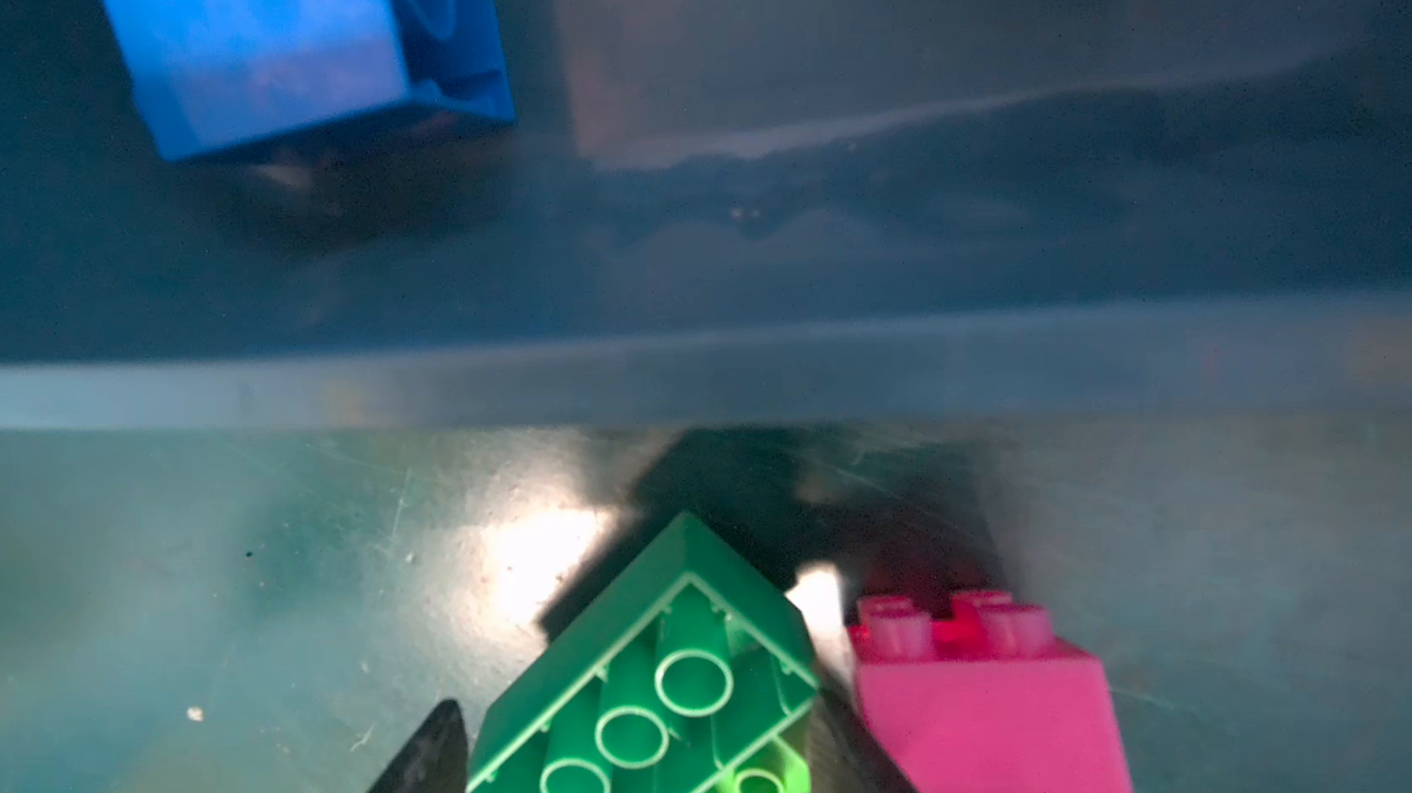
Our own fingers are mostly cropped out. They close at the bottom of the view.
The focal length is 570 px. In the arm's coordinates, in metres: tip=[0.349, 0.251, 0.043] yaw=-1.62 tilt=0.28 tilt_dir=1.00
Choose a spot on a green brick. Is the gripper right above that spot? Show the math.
Green brick: pixel (673, 680)
Going straight down, the gripper lands at: (619, 722)
Gap right in the image ≈ 0.009 m
Gap up in the image ≈ 0.007 m
Image right, in the arm's axes = (cos(yaw), sin(yaw)) = (cos(-1.62), sin(-1.62)) = (-0.049, -0.999)
Image up, in the arm's axes = (-sin(yaw), cos(yaw)) = (0.999, -0.049)
Move = gap right × image right + gap up × image up = 0.009 × (-0.049, -0.999) + 0.007 × (0.999, -0.049) = (0.007, -0.009) m
Target = tip + move = (0.349, 0.251) + (0.007, -0.009) = (0.356, 0.242) m
Distance to move = √(0.007² + (-0.009)²) = 0.011 m
Lined up (within 0.02 m)? 0.011 < 0.02, so yes
